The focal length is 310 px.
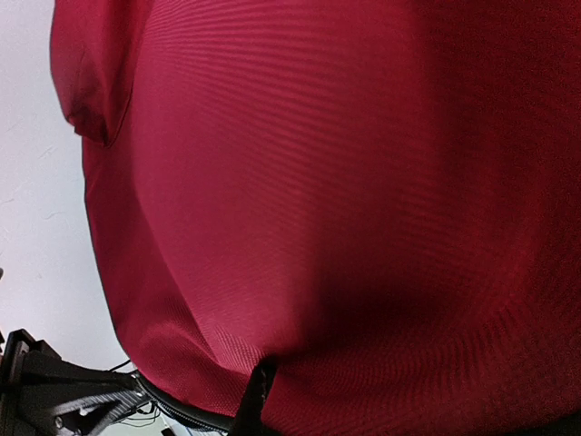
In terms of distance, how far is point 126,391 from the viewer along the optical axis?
0.150 metres

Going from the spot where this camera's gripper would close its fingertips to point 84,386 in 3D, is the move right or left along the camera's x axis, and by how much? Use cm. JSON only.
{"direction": "left", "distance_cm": 12.2}

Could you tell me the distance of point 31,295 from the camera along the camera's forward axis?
1.462 ft

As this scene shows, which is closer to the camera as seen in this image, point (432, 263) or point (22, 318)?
point (432, 263)

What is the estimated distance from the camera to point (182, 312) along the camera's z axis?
0.424ft

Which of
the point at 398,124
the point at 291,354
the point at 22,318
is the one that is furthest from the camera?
the point at 22,318

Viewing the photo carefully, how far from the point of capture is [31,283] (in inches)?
17.39

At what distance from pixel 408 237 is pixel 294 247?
0.033m

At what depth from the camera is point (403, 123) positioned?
7.0 centimetres

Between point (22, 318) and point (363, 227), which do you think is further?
point (22, 318)

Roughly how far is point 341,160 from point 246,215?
0.123 feet

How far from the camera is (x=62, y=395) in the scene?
0.431ft

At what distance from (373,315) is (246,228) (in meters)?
0.048

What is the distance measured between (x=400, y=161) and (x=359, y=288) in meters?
0.036

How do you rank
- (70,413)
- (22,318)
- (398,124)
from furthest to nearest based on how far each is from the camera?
(22,318) → (70,413) → (398,124)

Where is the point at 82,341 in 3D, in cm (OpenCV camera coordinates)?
(-43.7, 26.5, 54.5)

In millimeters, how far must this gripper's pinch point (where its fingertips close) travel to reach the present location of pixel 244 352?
22

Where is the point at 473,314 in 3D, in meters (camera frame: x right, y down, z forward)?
(0.052, 0.026, 0.072)

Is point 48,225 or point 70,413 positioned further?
point 48,225

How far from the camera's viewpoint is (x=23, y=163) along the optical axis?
1.256 ft

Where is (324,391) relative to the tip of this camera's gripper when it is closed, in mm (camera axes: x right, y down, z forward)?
(10, 0, -11)

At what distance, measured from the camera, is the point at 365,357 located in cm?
8.3

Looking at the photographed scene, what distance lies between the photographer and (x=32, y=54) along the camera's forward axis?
33.4 centimetres

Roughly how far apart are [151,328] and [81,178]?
0.447 m

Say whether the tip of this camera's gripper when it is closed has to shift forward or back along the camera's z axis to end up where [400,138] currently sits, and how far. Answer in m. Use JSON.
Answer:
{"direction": "back", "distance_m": 0.022}

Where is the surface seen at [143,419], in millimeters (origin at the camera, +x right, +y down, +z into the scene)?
(-433, 619, 764)
